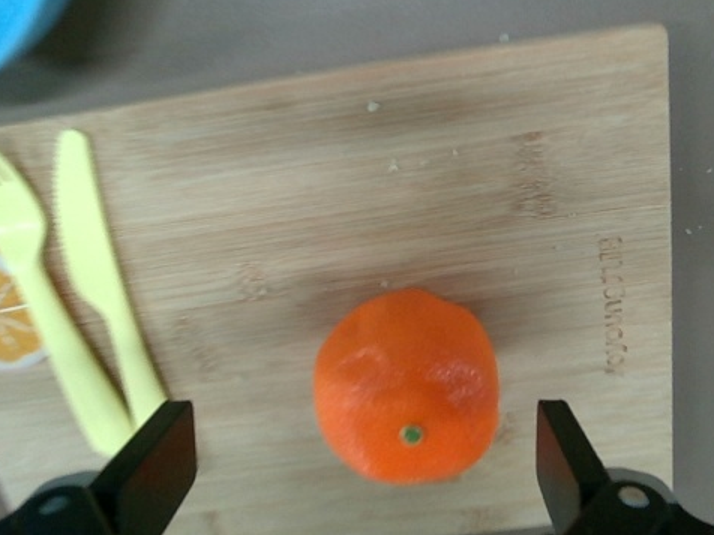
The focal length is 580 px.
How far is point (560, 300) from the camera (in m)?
0.251
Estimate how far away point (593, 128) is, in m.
0.229
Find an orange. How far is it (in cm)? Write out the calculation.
Position in the image: (405, 385)
Edges: (407, 288), (407, 483)
Size in pixels = 483 − 288 = 195 px
Actual size ≈ 7.2 cm
Distance = focal length × actual size ÷ size in pixels = 580 × 7.2 ÷ 195 = 21.4 cm
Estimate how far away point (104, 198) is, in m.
0.236
